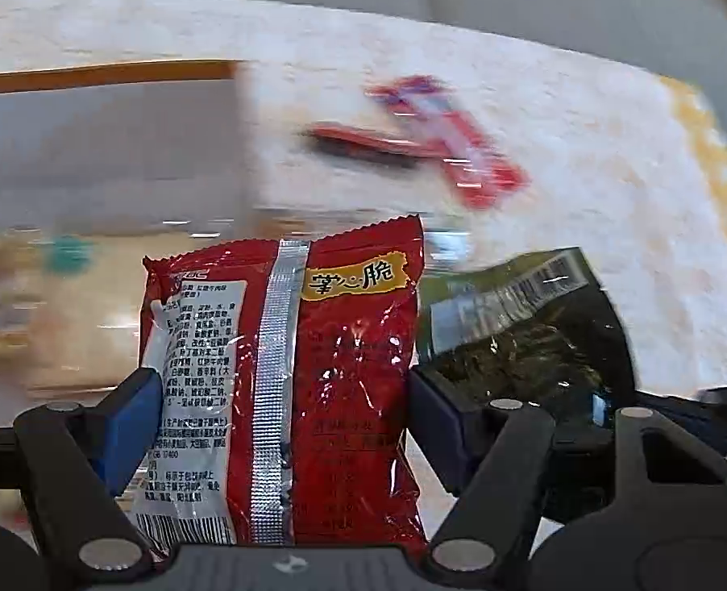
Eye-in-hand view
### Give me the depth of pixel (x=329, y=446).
128 mm.

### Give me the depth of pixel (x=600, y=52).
622 mm.

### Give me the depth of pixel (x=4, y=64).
430 mm.

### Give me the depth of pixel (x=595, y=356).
199 mm.

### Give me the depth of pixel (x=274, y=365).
134 mm.

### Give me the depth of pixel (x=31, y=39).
449 mm.

